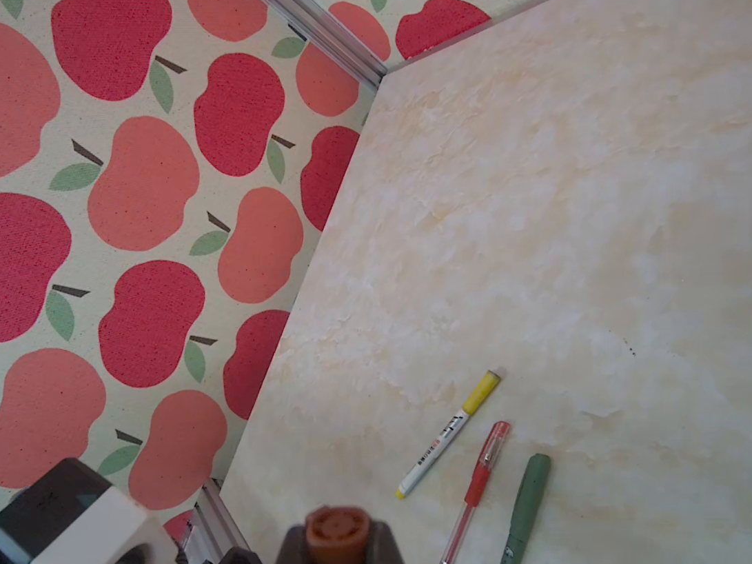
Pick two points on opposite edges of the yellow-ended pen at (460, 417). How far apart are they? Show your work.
Real span ≈ 14.2 cm
Edge pixels: (398, 498), (495, 373)
Span in the image = sqrt((495 - 398)^2 + (498 - 373)^2) = 158 px
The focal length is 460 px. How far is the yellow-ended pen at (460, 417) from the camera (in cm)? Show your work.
Distance = focal length * real span / span in the image = 460 * 14.2 / 158 = 41.3 cm
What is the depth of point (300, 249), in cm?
82.5
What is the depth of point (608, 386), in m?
0.33
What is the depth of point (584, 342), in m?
0.35
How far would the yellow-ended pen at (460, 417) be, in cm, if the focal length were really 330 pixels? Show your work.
Distance = focal length * real span / span in the image = 330 * 14.2 / 158 = 29.7 cm
